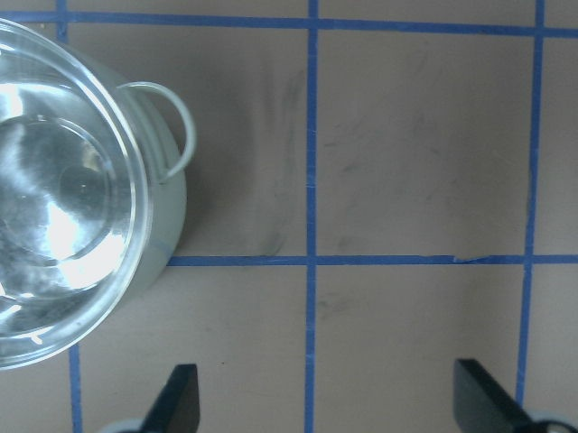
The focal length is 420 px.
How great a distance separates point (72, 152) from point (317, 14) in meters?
0.27

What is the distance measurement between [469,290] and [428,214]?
97mm

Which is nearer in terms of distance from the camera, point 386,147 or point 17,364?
point 17,364

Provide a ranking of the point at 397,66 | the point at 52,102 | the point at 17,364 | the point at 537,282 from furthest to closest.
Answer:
the point at 537,282 > the point at 397,66 > the point at 52,102 > the point at 17,364

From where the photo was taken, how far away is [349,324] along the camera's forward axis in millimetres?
447

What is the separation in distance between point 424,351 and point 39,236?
1.320 ft

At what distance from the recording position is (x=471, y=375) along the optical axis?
0.12 meters

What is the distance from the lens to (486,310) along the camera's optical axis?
1.492ft

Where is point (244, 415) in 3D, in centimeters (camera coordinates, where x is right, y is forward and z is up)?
(-5.4, 45.2, -21.9)

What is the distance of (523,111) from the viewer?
1.422 feet

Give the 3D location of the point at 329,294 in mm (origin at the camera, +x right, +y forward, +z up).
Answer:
(37, 443, -86)

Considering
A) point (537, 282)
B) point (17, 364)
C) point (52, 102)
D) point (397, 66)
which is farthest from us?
point (537, 282)

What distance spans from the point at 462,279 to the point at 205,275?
0.27m

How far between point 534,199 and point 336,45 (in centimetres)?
26.5

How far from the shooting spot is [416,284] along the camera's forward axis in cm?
44.7

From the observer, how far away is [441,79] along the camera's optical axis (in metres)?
0.42

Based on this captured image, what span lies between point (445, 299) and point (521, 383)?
136mm

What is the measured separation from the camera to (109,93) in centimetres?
29.6

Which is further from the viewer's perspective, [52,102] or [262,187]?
[262,187]

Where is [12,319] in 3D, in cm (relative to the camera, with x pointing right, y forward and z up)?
(-22.9, 33.7, -8.6)

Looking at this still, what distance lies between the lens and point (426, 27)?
419 mm

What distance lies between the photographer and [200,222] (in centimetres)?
42.7

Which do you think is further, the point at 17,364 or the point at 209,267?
the point at 209,267
